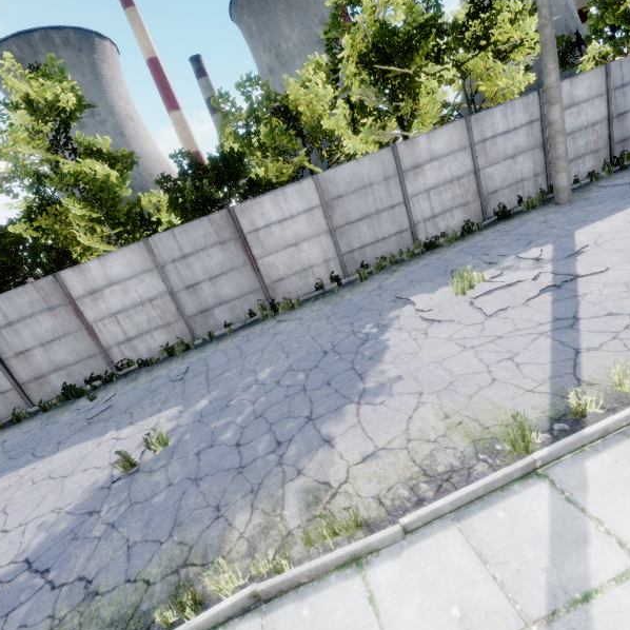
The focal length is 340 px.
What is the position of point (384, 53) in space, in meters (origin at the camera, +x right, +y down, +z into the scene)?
(2.26, -8.58, 11.11)

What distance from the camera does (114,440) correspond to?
23.6 ft

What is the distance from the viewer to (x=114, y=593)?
12.5ft

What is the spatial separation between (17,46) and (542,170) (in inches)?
3362

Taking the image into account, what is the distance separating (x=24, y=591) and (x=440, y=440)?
18.6ft

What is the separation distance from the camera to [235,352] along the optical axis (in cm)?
953

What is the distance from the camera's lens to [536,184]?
1303 cm

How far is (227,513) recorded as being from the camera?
4.33 metres

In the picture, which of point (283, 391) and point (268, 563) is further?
point (283, 391)

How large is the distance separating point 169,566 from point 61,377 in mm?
10022

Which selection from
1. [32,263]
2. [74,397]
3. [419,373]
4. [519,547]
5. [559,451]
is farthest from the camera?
[32,263]

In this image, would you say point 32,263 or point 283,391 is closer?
point 283,391

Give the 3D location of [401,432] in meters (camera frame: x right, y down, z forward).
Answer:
(1.18, 1.59, 4.57)

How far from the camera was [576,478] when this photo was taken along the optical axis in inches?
128

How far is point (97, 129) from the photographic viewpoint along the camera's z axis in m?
64.5

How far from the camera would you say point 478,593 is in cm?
270

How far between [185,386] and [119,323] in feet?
14.5

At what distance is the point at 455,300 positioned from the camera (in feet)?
25.2

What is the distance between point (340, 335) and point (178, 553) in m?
5.23

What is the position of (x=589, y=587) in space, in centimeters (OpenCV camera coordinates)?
(204, 203, 252)

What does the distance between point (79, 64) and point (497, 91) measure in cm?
7686

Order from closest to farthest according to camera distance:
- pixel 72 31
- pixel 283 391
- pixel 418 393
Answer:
pixel 418 393, pixel 283 391, pixel 72 31

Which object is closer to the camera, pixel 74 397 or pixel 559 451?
pixel 559 451
